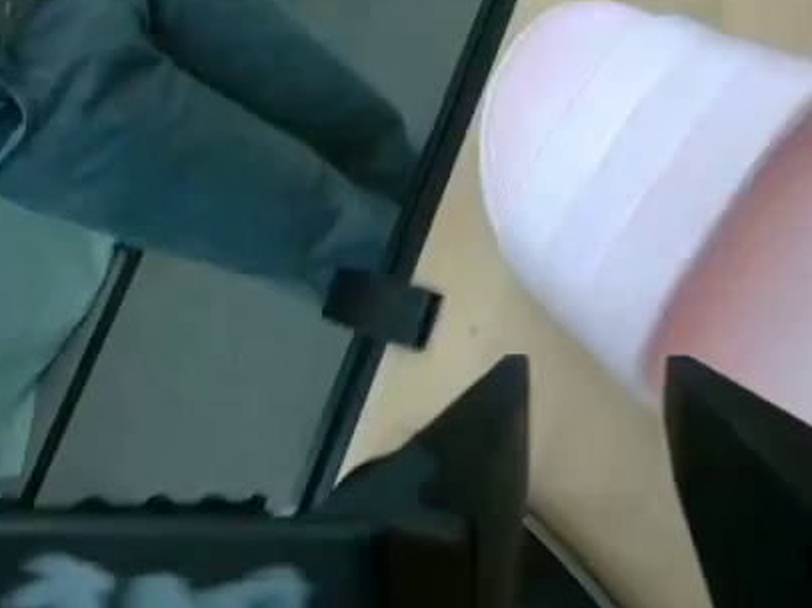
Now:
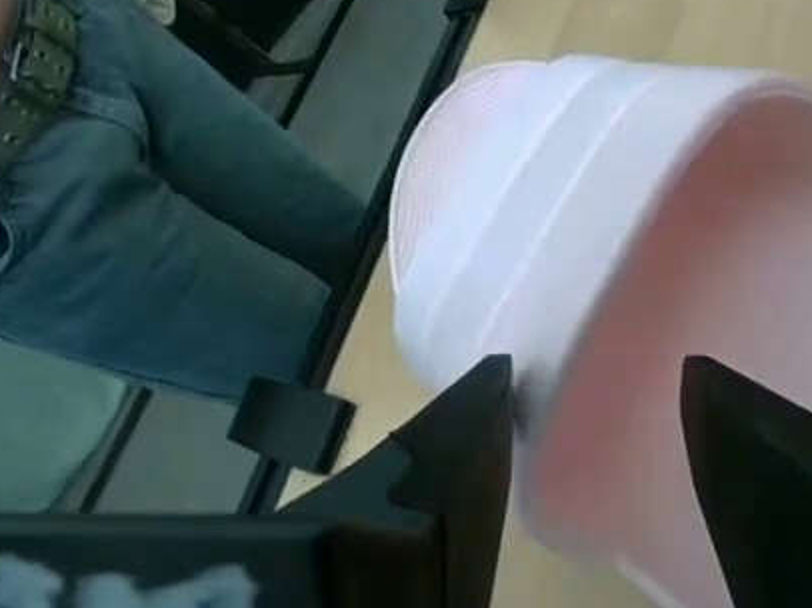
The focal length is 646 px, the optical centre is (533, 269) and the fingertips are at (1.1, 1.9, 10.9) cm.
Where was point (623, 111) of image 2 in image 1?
[719, 87]
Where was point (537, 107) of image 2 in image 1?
[632, 63]
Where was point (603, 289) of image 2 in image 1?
[693, 259]
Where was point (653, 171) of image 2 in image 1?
[746, 157]
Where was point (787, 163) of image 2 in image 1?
out of view
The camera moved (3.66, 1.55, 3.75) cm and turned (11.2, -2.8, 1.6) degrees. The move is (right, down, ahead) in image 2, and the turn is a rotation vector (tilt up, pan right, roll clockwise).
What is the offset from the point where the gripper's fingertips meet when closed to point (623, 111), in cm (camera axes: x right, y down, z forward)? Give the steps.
Match in image 1: (719, 87)
Lens distortion: small
Corrected for the turn = (719, 87) rotated by (-11.2, 2.8, -1.6) degrees = (743, 211)
Shift in x = 743 - 623 = 120 px
Pixels from centre = 743 - 533 = 210 px
Depth = (focal length * move right - pixels from centre * move ahead) / shift = (646 * 3.66 - 210 * 3.75) / 120 = (2364.36 - 787.5) / 120 = 1576.86 / 120 = 13.1 cm
Right of the camera = (x - centre x) * depth / focal length = (623 - 533) * 13.1 / 646 = 1.8 cm
Down from the camera = (y - centre y) * depth / focal length = (111 - 269) * 13.1 / 646 = -3.2 cm
From the fingertips = (right, down, depth) - fingertips = (1.8, -3.2, 13.1) - (1.1, 1.9, 10.9) = (0.7, -5.1, 2.2) cm
If I closed now, would that point be between the fingertips? no
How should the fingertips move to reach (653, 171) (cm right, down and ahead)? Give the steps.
Match in image 1: (746, 157)
Lens distortion: small
Corrected for the turn = (746, 157) rotated by (-11.2, 2.8, -1.6) degrees = (777, 277)
Shift in x = 777 - 653 = 124 px
Pixels from centre = 777 - 533 = 244 px
Depth = (focal length * move right - pixels from centre * move ahead) / shift = (646 * 3.66 - 244 * 3.75) / 124 = (2364.36 - 915) / 124 = 1449.36 / 124 = 11.7 cm
Right of the camera = (x - centre x) * depth / focal length = (653 - 533) * 11.7 / 646 = 2.2 cm
Down from the camera = (y - centre y) * depth / focal length = (171 - 269) * 11.7 / 646 = -1.8 cm
From the fingertips = (right, down, depth) - fingertips = (2.2, -1.8, 11.7) - (1.1, 1.9, 10.9) = (1.1, -3.7, 0.8) cm
If I closed now, would that point be between the fingertips? no
